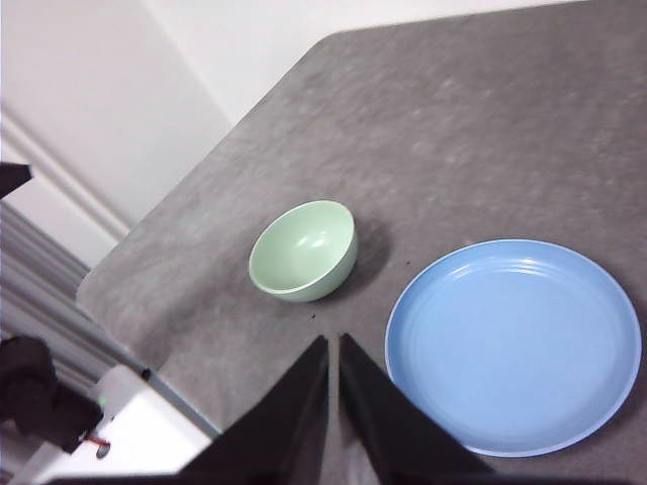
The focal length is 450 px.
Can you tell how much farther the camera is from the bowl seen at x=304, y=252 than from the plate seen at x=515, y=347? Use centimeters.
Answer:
19.0 cm behind.
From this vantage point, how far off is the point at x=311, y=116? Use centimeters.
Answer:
The depth is 81.9 cm.
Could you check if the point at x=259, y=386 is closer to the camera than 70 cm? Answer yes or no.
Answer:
yes
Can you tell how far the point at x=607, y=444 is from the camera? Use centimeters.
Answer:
Approximately 32.1 cm.
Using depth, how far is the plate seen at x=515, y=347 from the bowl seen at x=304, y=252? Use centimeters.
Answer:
Estimated: 27.9 cm.
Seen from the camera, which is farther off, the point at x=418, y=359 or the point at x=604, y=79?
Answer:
That's the point at x=604, y=79.
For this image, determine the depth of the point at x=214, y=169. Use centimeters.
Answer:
The camera is 85.3 cm from the point at x=214, y=169.
